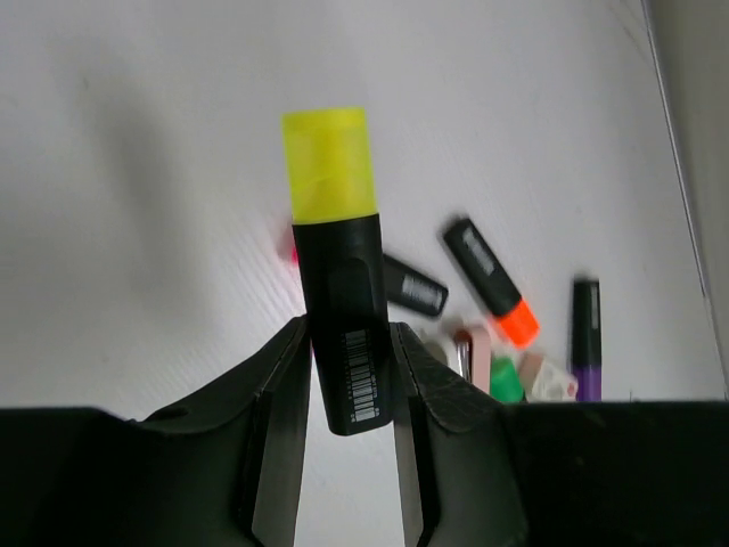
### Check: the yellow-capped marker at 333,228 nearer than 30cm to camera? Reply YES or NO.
YES

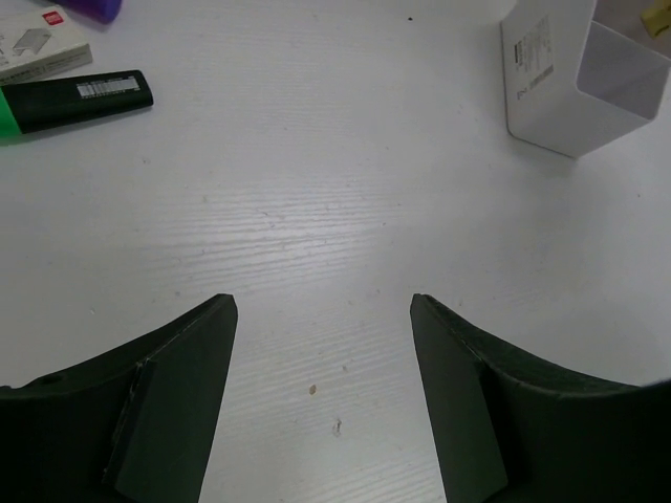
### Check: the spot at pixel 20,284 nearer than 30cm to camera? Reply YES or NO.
YES

